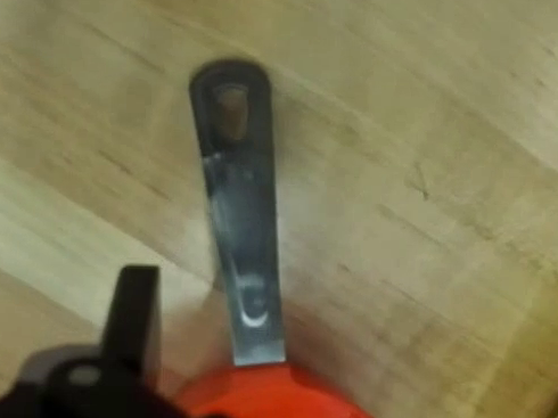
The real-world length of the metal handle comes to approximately 76 millimeters.
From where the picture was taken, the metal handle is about 212 millimeters away.
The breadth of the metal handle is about 16 millimeters.
